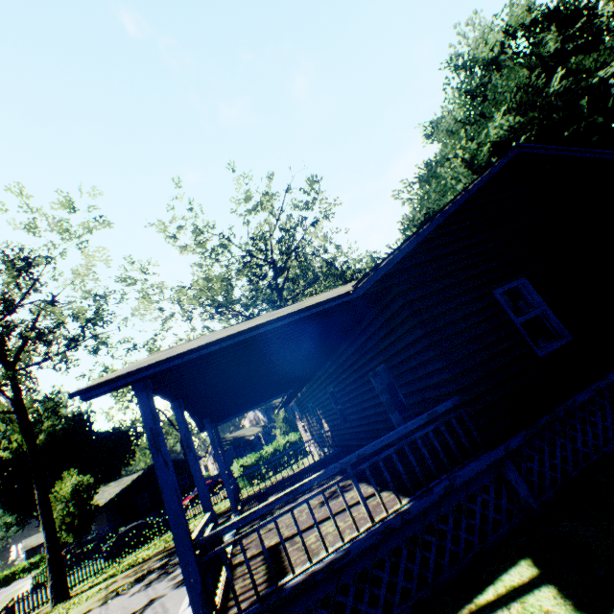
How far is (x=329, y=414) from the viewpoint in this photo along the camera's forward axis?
1427cm

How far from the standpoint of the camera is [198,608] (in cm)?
386

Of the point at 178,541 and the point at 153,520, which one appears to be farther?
the point at 153,520

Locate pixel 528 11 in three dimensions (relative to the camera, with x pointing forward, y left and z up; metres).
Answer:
(24.91, -17.94, 23.93)

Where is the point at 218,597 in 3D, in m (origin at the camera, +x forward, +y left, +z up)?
(4.67, 1.35, -4.41)

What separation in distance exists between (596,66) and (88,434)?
3084 inches

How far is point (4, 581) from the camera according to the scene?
5531 centimetres

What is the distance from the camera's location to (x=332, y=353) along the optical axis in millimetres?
10898

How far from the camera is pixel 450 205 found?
22.3 feet

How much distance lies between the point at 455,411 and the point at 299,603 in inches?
148

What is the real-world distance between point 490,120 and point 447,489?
2905 centimetres

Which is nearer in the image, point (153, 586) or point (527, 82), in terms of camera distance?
point (153, 586)

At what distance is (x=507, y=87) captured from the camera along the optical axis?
25250 mm

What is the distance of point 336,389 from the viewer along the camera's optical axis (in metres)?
12.0

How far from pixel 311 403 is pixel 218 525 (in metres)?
10.9

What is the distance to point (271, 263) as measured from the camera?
27.8 metres

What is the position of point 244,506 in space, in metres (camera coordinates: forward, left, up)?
(12.17, 2.49, -7.89)

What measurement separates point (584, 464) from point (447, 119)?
35.4 m

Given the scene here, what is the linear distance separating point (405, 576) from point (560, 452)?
349 cm

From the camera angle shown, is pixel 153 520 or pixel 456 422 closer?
pixel 456 422

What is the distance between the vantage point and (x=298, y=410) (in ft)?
63.4

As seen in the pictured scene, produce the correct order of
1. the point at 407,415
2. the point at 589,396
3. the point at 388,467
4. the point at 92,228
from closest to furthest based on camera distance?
the point at 589,396, the point at 388,467, the point at 407,415, the point at 92,228

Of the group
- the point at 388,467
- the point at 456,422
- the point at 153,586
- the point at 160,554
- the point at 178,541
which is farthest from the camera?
the point at 160,554
